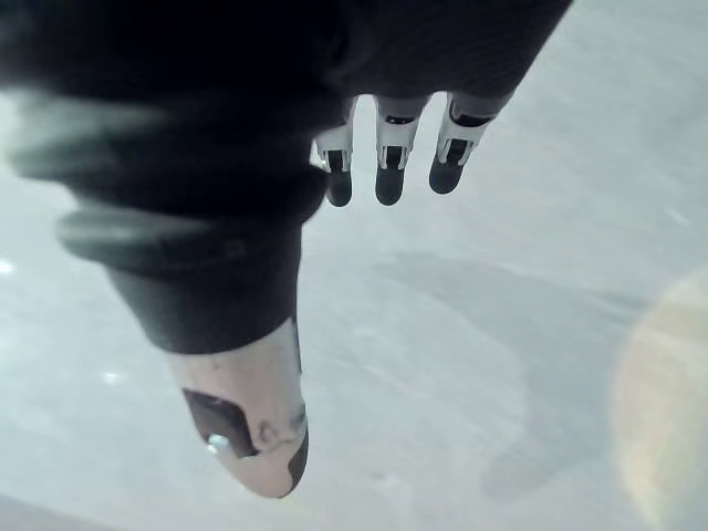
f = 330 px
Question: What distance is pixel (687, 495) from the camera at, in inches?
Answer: Approximately 7.9 inches.

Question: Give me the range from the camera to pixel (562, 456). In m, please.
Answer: I'd estimate 0.199 meters.

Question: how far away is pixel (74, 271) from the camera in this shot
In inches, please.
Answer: It's about 7.8 inches away.

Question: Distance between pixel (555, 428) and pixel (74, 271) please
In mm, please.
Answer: About 307 millimeters apart.

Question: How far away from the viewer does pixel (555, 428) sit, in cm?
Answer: It's about 20.5 centimeters away.

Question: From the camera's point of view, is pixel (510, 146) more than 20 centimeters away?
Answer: Yes

